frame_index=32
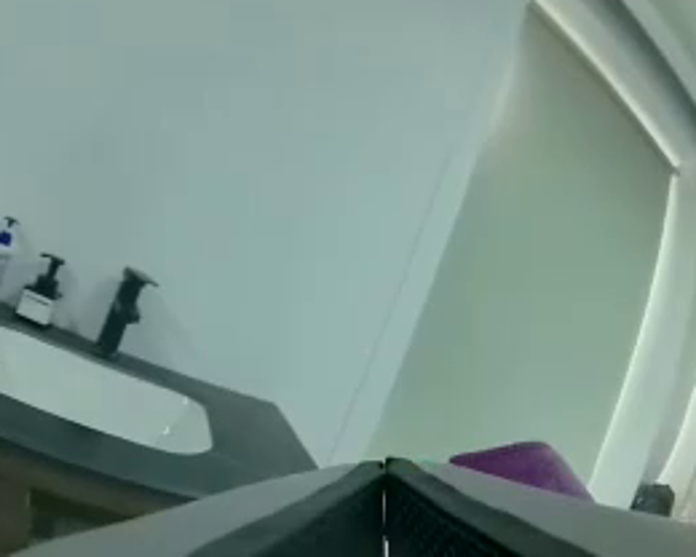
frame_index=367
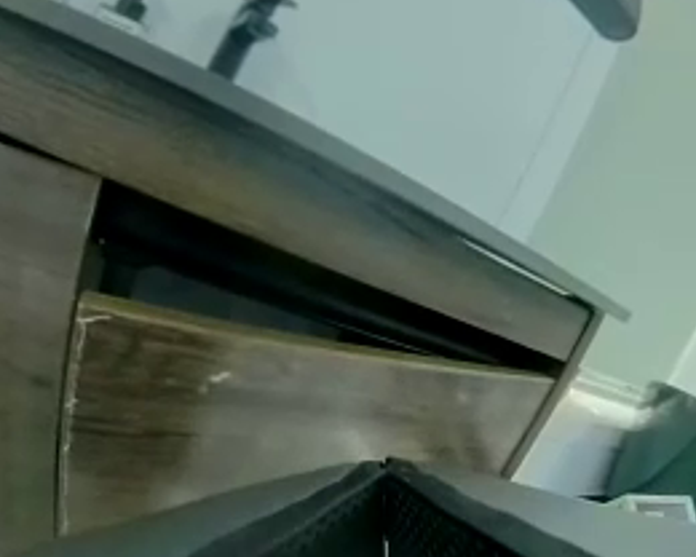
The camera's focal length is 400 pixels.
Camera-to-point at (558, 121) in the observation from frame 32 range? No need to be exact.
1624 mm.
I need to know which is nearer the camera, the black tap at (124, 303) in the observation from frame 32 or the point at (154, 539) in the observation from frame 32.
The point at (154, 539) in the observation from frame 32.
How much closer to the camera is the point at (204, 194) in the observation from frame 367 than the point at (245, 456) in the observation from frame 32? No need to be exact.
429 mm.
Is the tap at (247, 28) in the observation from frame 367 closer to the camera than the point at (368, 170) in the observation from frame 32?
Yes.
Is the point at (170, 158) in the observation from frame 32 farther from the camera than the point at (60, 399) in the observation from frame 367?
Yes.
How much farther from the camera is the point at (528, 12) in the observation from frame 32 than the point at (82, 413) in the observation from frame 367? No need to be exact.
1336 mm.
